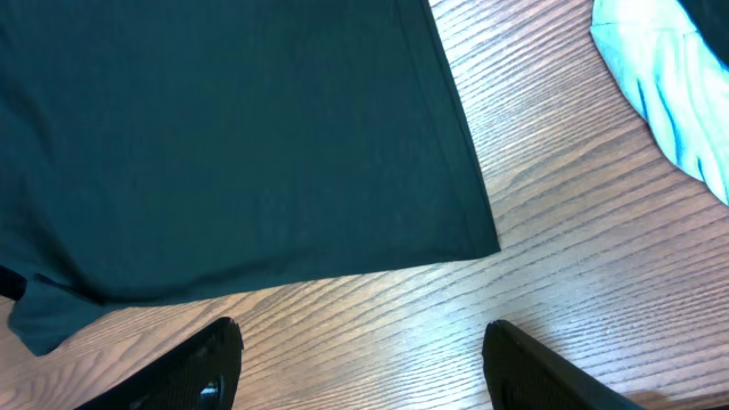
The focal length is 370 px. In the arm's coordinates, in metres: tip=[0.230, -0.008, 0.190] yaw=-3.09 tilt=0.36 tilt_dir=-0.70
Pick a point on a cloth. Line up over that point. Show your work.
Cloth: at (672, 75)
Going straight down, the gripper lands at: (432, 203)
Gap right in the image ≈ 0.139 m
Gap up in the image ≈ 0.088 m
Image right, in the arm's axes = (cos(yaw), sin(yaw)) = (cos(-3.09), sin(-3.09)) = (-0.999, -0.052)
Image up, in the arm's axes = (-sin(yaw), cos(yaw)) = (0.052, -0.999)
Move = gap right · image right + gap up · image up = 0.139 · (-0.999, -0.052) + 0.088 · (0.052, -0.999) = (-0.134, -0.095) m
Target = tip + move = (0.230, -0.008) + (-0.134, -0.095) = (0.096, -0.103) m
Distance to move = √((-0.134)² + (-0.095)²) = 0.164 m
Lined up to begin with (within 0.02 m)? 0.164 ≥ 0.02, so no
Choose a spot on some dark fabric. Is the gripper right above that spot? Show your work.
Dark fabric: at (239, 155)
Going straight down, the gripper lands at: (432, 203)
Gap right in the image ≈ -0.169 m
Gap up in the image ≈ 0.032 m
Image right, in the arm's axes = (cos(yaw), sin(yaw)) = (cos(-3.09), sin(-3.09)) = (-0.999, -0.052)
Image up, in the arm's axes = (-sin(yaw), cos(yaw)) = (0.052, -0.999)
Move = gap right · image right + gap up · image up = -0.169 · (-0.999, -0.052) + 0.032 · (0.052, -0.999) = (0.170, -0.023) m
Target = tip + move = (0.230, -0.008) + (0.170, -0.023) = (0.400, -0.031) m
Distance to move = √(0.170² + (-0.023)²) = 0.172 m
Lined up (within 0.02 m)? 0.172 ≥ 0.02, so no
